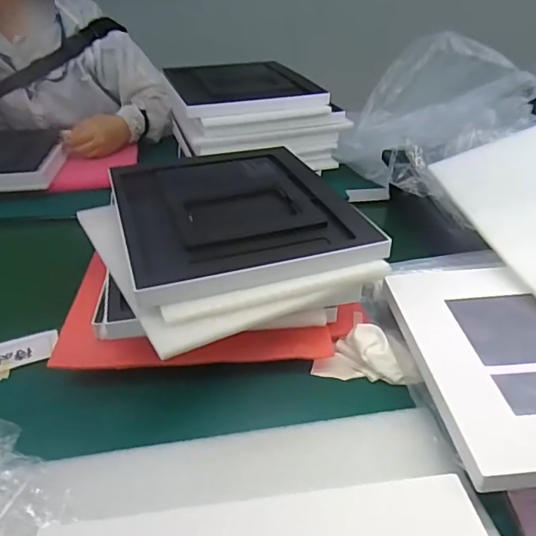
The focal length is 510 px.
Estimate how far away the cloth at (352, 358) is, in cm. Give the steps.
Edge pixels: (310, 371), (404, 379)
Actual size ≈ 9.6 cm
Size in pixels = √((404 - 310)² + (379 - 371)²) = 94 px
Distance = focal length · actual size / size in pixels = 510 · 9.6 / 94 = 52.1 cm
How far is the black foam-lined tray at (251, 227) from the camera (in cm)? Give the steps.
Edge pixels: (132, 287), (388, 236)
Actual size ≈ 29.9 cm
Size in pixels = √((388 - 132)² + (287 - 236)²) = 261 px
Distance = focal length · actual size / size in pixels = 510 · 29.9 / 261 = 58.4 cm
